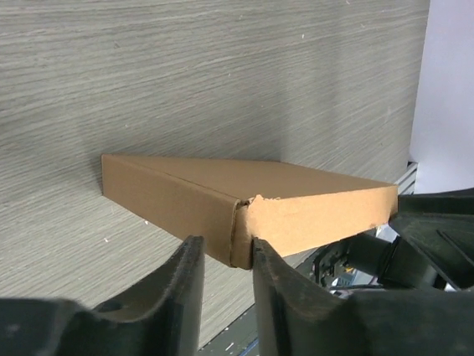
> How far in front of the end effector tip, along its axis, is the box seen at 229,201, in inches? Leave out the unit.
0.4
